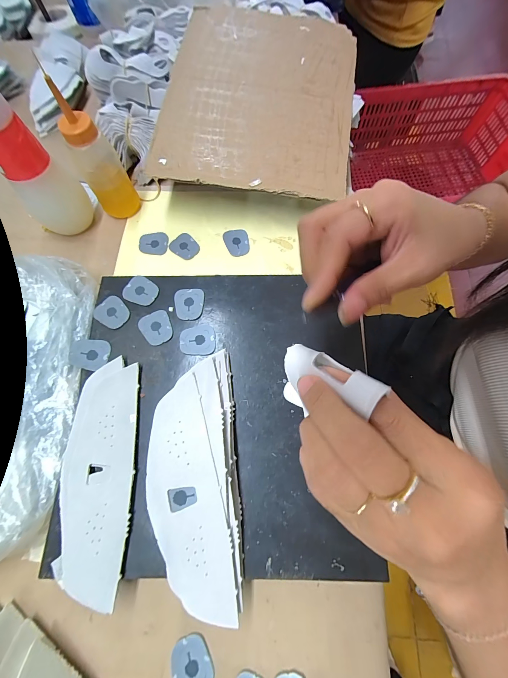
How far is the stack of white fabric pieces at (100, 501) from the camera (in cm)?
25.0
